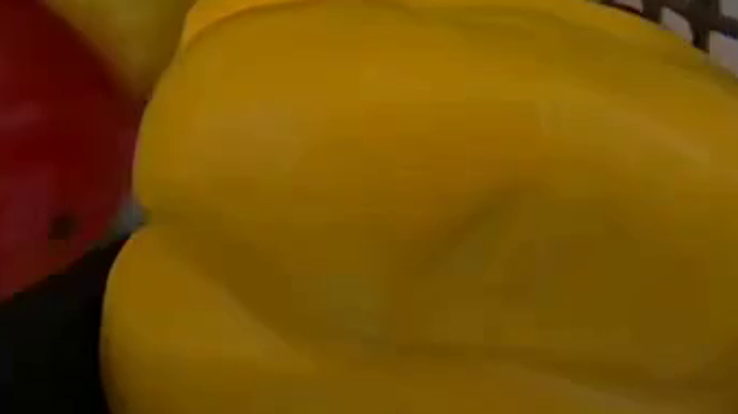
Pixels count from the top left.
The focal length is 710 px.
(1) Given point [38, 125] and the yellow bell pepper at [480, 232], return the one closer to the camera.
Solution: The yellow bell pepper at [480, 232]
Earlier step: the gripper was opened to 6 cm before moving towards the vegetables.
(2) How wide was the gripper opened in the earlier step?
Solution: The gripper was opened to 6 cm.
(3) Depth ordering question: point [708, 181] in front of point [11, 16] relative to the camera?
Solution: Yes
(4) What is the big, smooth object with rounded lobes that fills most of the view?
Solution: A bell pepper
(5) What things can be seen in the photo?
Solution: A yellow pepper, something red, something black and a dark grid
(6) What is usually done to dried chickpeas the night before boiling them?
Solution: They are soaked in water
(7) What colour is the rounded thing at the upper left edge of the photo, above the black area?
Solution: It is dark red.
